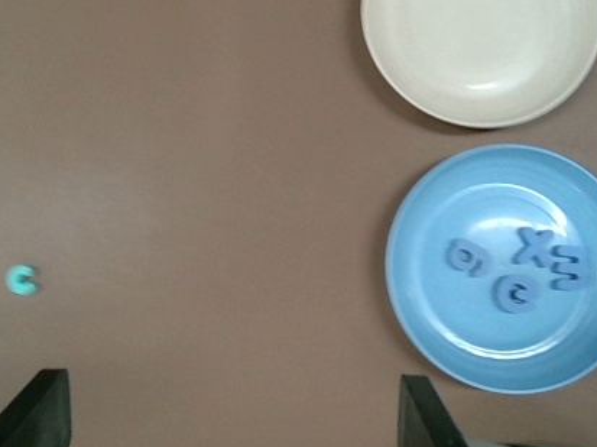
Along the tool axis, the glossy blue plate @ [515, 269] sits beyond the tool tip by 11.4 inches.
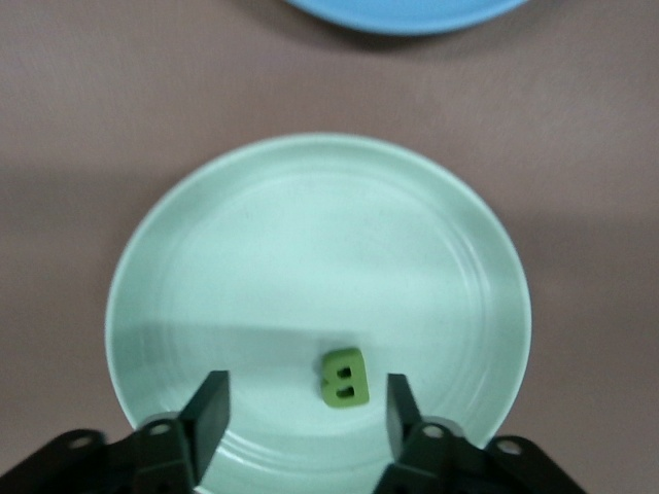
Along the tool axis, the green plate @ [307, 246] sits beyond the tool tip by 1.3 inches.
